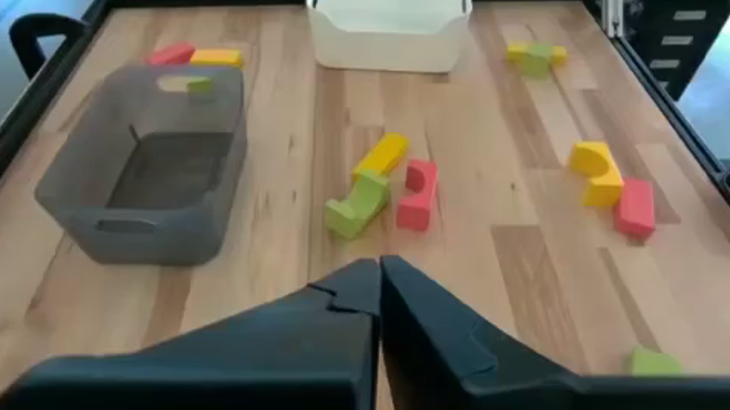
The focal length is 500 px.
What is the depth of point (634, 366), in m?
0.346
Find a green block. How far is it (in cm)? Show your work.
Position in the image: (350, 212)
Opposite edges: (331, 228), (384, 176)
Apparent span = √((384 − 331)² + (228 − 176)²) = 74 px
True span ≈ 6.8 cm
Distance = focal length × true span / apparent span = 500 × 6.8 / 74 = 45.9 cm
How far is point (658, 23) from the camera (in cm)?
76.1
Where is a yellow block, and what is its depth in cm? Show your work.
Position in the image: (592, 162)
Opposite edges: (584, 142), (608, 207)
Apparent span = √((608 − 584)² + (207 − 142)²) = 69 px
True span ≈ 6.8 cm
Distance = focal length × true span / apparent span = 500 × 6.8 / 69 = 49.3 cm
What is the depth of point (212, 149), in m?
0.530
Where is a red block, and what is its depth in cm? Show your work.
Position in the image: (637, 209)
Opposite edges: (615, 208), (654, 208)
Apparent span = 654 − 615 = 39 px
True span ≈ 3.3 cm
Distance = focal length × true span / apparent span = 500 × 3.3 / 39 = 42.3 cm
